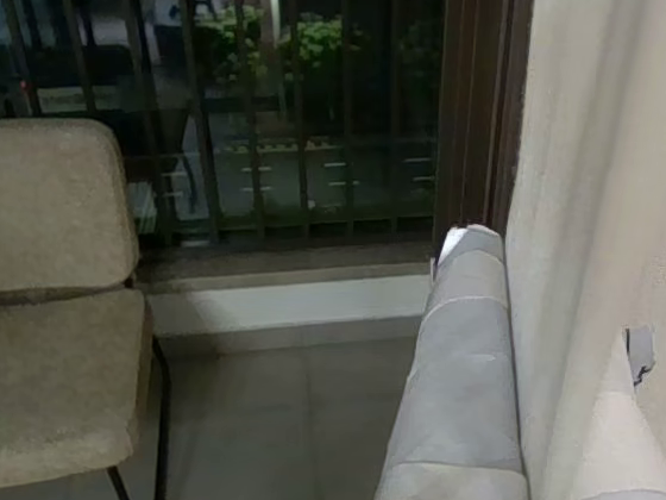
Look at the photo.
[request] Which of the surface at (83, 205) or the surface at (290, 177) is the shorter distance from the camera?
[reply] Of the surface at (83, 205) and the surface at (290, 177), the camera is closer to the surface at (83, 205).
[request] Which of the surface at (275, 239) or the surface at (274, 473) is the shorter distance from the camera?
[reply] Of the surface at (275, 239) and the surface at (274, 473), the camera is closer to the surface at (274, 473).
[request] What's the distance from my viewpoint to the surface at (238, 198)? [meters]
[reply] The surface at (238, 198) sits 2.02 meters from the camera.
[request] How far into the scene is the surface at (132, 169), counting from the camera? [meters]
[reply] Relative to the camera, the surface at (132, 169) sits at a depth of 1.94 meters.
[request] depth from camera for the surface at (133, 244)
[meters]
[reply] The z-distance from the camera to the surface at (133, 244) is 1.78 meters.
[request] Next, the distance between the surface at (83, 205) and the surface at (290, 177). [meters]
[reply] From the surface at (83, 205) to the surface at (290, 177) it is 0.52 meters.
[request] How far from the surface at (274, 473) is the surface at (275, 239)? [meters]
[reply] The distance separating the surface at (275, 239) and the surface at (274, 473) is roughly 0.62 meters.
